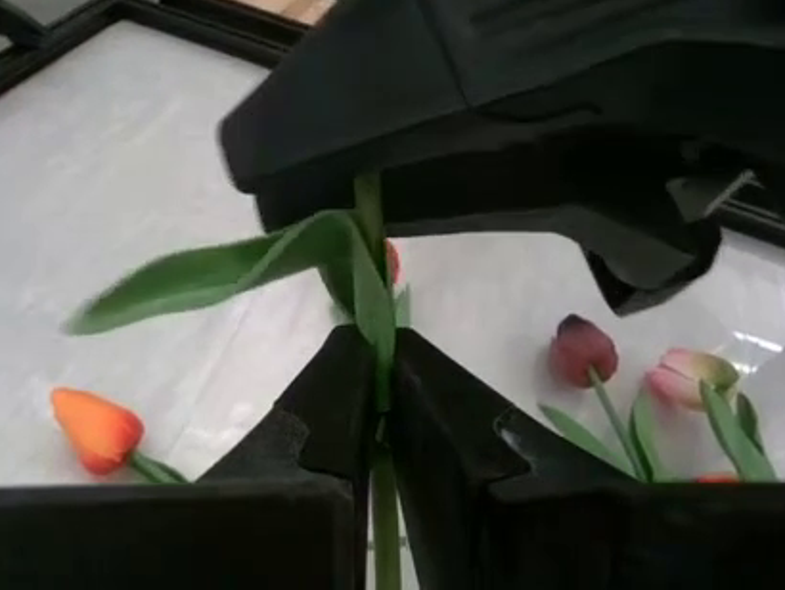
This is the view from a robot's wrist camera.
Operator: Hey, how wide's the flower located at x=104, y=428? Give it in centimeters. Format: JSON
Robot: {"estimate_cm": 2.4}
Operator: How far away does the tulip stem located at x=596, y=382 sit from the point where this was shot? Give it in centimeters. Format: JSON
Robot: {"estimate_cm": 35.2}
Operator: What's the camera depth reading for the flower located at x=104, y=428? Give it in centimeters. Format: JSON
Robot: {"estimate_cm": 27.7}
Operator: Figure out the length of the flower located at x=104, y=428. Give it in centimeters. Format: JSON
Robot: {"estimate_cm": 4.6}
Operator: how far the tulip stem located at x=596, y=382 from the flower located at x=104, y=428
Give it in centimeters. Format: JSON
Robot: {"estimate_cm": 26.5}
